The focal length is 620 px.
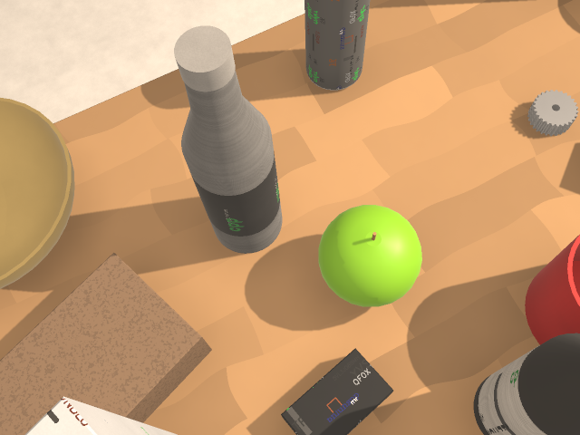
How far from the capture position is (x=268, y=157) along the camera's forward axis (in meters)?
0.403

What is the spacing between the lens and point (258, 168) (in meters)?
0.397

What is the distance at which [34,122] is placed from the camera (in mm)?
525

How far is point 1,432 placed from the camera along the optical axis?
0.422 m

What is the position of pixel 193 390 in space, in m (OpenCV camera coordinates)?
(-0.075, 0.134, 0.477)

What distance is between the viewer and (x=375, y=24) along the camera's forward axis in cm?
60.9

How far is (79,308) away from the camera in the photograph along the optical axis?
455 millimetres

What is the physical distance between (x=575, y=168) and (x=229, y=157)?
32.5cm

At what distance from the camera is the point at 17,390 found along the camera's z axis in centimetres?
43.3

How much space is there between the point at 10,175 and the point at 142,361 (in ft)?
0.769

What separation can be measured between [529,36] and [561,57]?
3.6 cm

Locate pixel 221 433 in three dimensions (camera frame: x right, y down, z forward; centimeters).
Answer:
(-5.2, 16.3, 46.4)

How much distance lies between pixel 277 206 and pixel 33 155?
0.769 feet

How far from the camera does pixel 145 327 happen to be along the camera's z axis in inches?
17.61

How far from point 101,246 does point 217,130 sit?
217 millimetres

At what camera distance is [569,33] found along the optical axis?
1.951ft

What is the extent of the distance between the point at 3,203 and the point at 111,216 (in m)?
0.100

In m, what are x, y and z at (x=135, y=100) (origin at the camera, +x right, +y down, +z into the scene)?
(-0.148, -0.112, 0.585)
